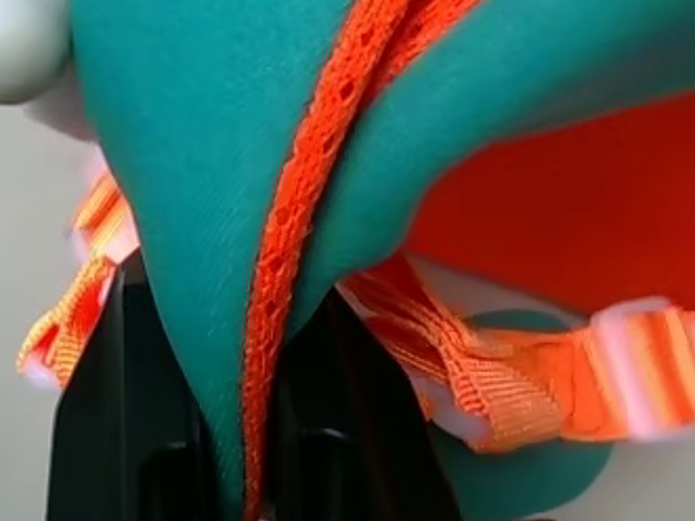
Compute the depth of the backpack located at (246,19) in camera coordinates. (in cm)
7.2 cm
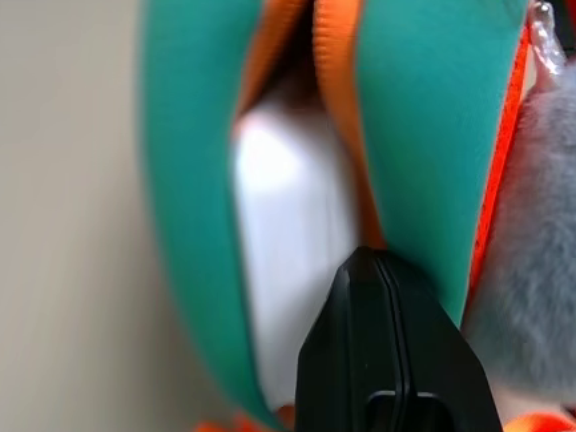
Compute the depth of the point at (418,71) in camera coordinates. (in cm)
8.7 cm
